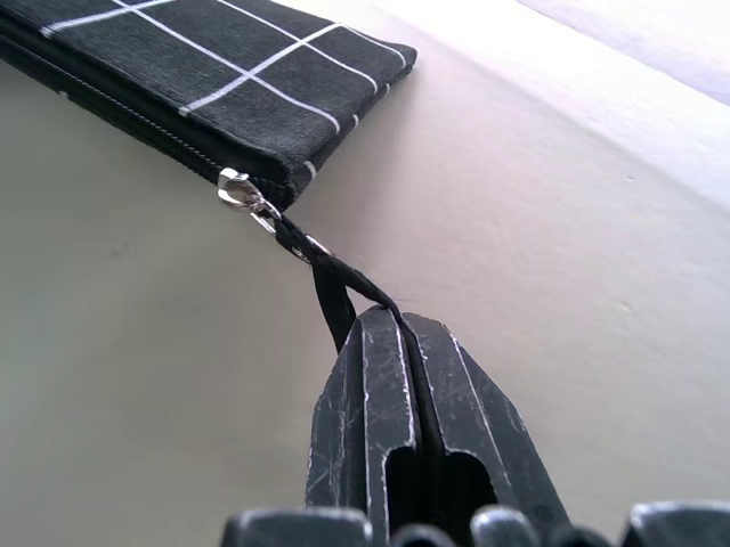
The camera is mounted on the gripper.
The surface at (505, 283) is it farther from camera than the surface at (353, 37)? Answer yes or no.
no
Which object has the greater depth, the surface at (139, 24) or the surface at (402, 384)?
the surface at (139, 24)
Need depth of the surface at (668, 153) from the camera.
194 millimetres
